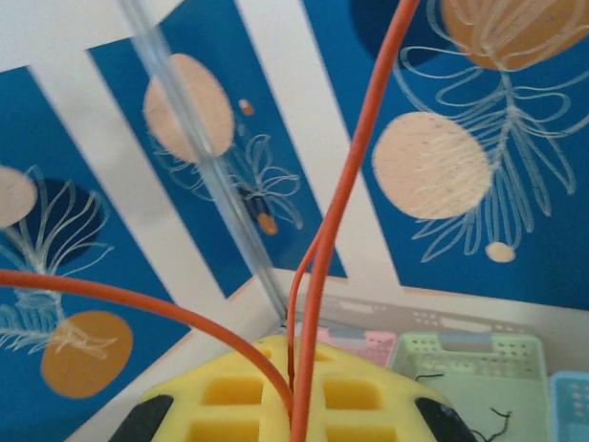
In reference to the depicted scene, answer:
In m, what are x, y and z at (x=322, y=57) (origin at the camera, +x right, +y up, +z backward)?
(0.042, 0.243, -0.558)

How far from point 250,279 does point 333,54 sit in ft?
2.000

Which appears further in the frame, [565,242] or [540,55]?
[565,242]

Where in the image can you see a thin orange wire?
(343,201)

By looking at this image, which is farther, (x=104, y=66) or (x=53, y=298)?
(x=104, y=66)

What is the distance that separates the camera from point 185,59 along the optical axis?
2.513 feet

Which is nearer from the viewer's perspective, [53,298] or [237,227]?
[53,298]

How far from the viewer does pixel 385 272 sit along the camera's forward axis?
0.714 m

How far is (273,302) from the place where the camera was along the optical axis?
101.6 centimetres

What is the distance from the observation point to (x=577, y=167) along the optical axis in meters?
0.423

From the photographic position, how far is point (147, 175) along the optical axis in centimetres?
79.3

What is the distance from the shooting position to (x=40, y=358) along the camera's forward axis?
655 millimetres

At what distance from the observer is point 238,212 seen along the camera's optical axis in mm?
922

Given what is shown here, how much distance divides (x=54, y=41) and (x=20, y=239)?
1.197 feet

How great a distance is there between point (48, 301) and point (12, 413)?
19.0cm

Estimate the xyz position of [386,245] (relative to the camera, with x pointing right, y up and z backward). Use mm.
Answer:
(165, -44, -675)

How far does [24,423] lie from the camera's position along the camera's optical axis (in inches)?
25.16

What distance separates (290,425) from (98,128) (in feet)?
2.618
